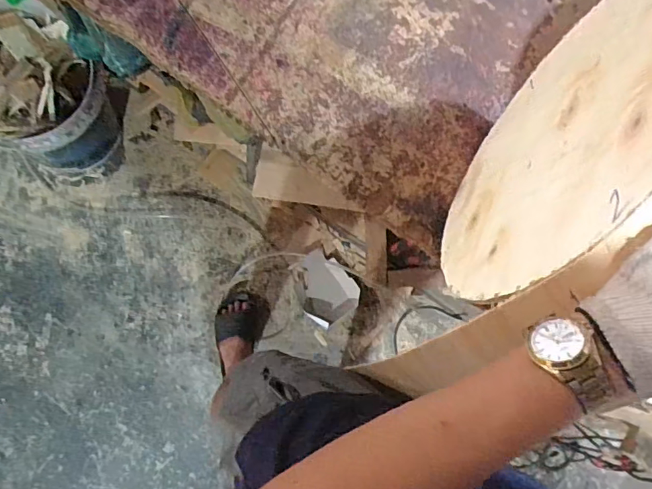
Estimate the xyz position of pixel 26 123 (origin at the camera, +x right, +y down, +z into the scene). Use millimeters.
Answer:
(-555, -224, 879)

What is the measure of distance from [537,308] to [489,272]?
71 millimetres

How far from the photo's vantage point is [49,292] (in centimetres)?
113.1

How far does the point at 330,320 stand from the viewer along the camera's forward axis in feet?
4.216

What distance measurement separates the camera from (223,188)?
1.224 metres

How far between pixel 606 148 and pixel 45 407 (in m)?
1.303

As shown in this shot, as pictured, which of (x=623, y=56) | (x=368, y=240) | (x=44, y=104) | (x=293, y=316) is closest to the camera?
(x=623, y=56)

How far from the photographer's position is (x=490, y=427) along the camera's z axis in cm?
28.3

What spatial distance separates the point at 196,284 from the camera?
120.4 cm

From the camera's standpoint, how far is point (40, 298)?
1124mm

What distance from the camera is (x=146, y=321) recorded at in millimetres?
1190

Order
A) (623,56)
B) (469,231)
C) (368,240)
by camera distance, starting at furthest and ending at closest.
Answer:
(368,240)
(469,231)
(623,56)

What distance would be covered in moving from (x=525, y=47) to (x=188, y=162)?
83.3cm

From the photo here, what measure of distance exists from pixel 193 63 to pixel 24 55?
522 millimetres

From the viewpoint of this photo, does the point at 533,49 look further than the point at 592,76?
Yes

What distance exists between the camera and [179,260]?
1.201 metres

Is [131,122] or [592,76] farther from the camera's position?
[131,122]

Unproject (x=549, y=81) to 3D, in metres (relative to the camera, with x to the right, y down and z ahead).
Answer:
(0.224, -0.163, 0.497)

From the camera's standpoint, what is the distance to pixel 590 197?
0.334m

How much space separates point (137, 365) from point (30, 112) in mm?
633

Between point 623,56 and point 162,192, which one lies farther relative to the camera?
point 162,192

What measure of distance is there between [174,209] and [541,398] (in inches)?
41.84

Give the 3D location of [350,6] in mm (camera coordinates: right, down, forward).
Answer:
(29, -279, 573)
